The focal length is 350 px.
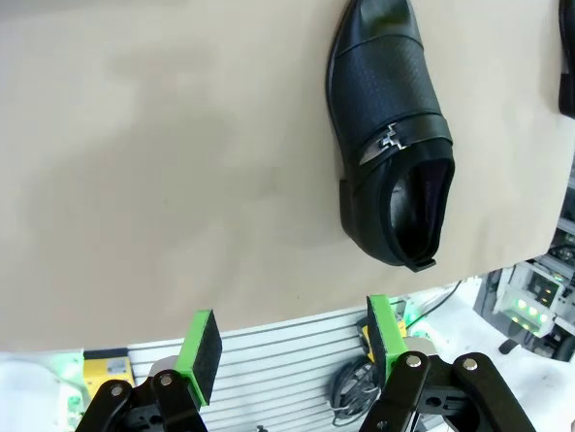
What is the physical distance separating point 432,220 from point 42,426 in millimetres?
557

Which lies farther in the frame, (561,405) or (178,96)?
(561,405)

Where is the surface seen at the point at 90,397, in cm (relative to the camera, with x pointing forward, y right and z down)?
(43.6, -30.7, 28.2)

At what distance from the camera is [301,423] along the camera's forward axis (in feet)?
2.291

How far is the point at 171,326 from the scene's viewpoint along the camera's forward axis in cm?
33.8

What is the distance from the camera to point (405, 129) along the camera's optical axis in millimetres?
267

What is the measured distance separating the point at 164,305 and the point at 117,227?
93 mm

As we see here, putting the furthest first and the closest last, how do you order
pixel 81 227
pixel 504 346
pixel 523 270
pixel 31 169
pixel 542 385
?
pixel 523 270
pixel 504 346
pixel 542 385
pixel 81 227
pixel 31 169

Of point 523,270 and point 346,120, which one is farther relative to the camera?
point 523,270

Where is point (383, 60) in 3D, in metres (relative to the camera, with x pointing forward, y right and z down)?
(0.273, 0.082, -0.133)

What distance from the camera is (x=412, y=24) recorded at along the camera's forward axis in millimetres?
281

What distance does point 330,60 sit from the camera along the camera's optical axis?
0.299 metres

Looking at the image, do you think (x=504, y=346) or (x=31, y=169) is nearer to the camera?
(x=31, y=169)

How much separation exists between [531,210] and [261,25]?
1.801 ft

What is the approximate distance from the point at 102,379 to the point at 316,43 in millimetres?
498

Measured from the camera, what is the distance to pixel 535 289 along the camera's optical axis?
2118mm

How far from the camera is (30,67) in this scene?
20.8cm

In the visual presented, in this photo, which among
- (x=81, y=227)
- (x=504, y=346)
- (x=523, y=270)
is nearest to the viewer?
(x=81, y=227)

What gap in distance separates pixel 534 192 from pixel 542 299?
87.42 inches

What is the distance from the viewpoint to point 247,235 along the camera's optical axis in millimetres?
335

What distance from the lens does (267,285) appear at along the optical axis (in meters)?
0.365

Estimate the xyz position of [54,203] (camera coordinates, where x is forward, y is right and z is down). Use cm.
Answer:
(25.3, -19.7, -1.1)

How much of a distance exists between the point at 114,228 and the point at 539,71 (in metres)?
0.616
